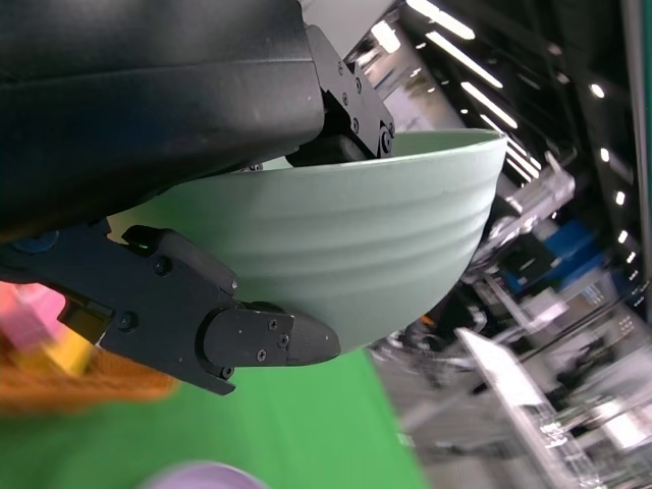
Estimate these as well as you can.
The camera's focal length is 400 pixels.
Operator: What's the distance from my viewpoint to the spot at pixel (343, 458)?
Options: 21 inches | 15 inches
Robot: 21 inches
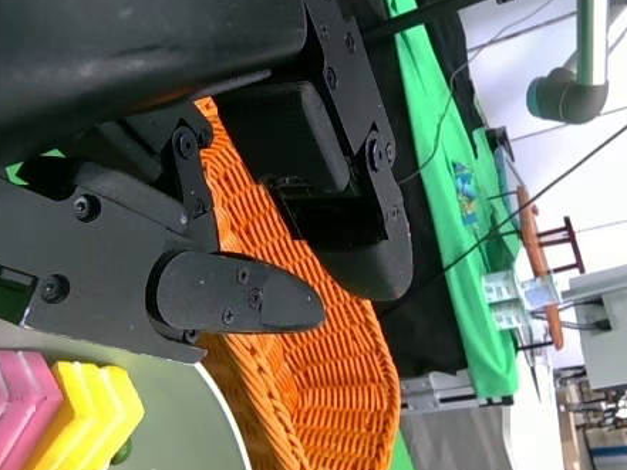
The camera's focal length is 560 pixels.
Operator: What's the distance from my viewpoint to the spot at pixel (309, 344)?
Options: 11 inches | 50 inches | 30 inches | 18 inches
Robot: 18 inches
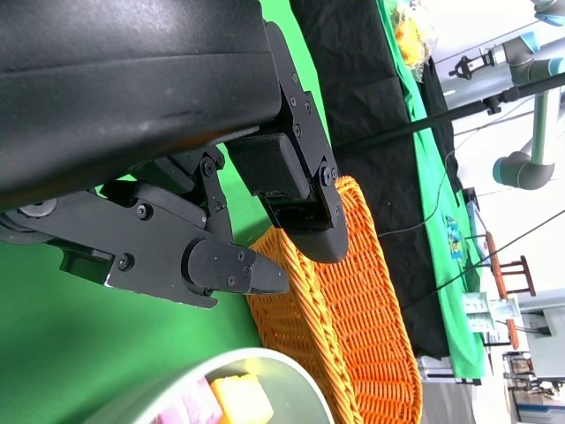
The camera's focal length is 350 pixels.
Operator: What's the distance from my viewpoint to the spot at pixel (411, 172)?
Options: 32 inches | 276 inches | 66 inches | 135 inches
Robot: 32 inches
